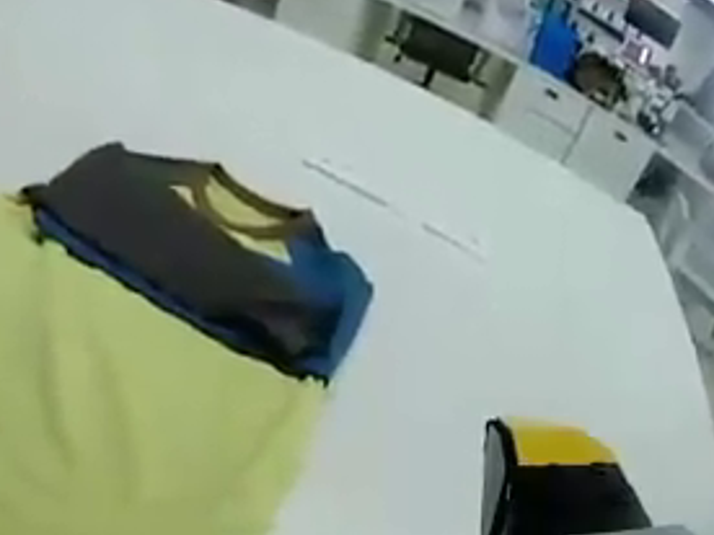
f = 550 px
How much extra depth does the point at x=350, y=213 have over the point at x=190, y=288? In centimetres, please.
About 21.9cm
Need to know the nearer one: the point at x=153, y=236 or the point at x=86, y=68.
The point at x=153, y=236
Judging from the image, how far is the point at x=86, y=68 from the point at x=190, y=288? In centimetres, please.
About 46.2cm
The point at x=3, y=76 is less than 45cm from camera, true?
No
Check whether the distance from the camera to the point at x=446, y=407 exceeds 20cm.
Yes
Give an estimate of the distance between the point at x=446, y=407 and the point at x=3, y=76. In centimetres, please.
About 66.9cm
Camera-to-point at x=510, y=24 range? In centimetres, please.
About 237.2cm
